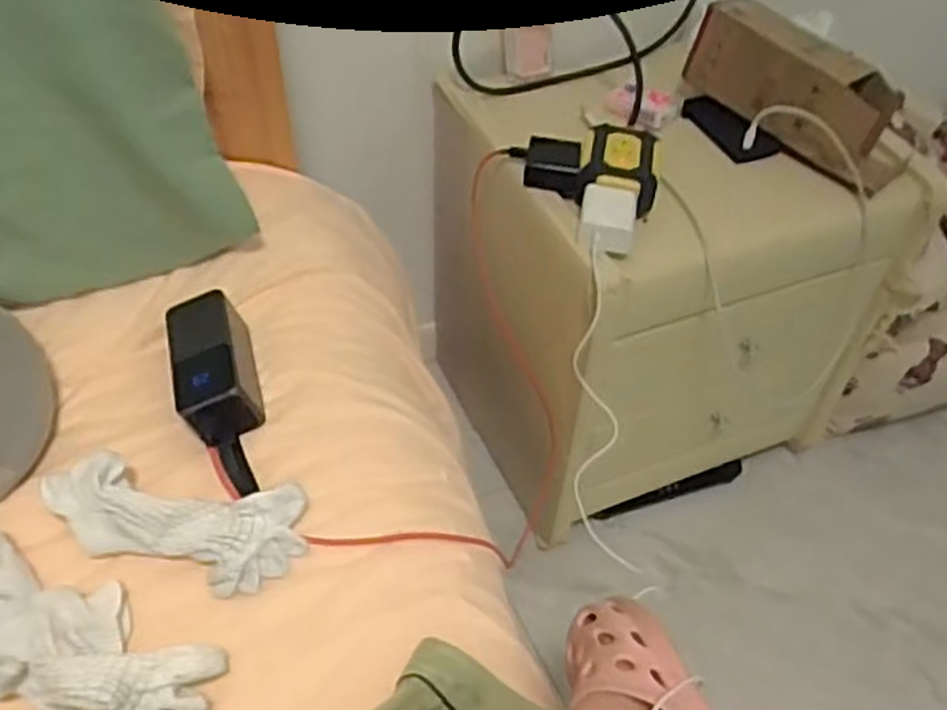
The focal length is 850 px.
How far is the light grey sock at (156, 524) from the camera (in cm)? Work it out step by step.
Endpoints: (44, 503), (306, 546)
Real size ≈ 19.1 cm
Size in pixels = √((306 - 44)² + (546 - 503)²) = 266 px
Distance = focal length · real size / size in pixels = 850 · 19.1 / 266 = 61.0 cm
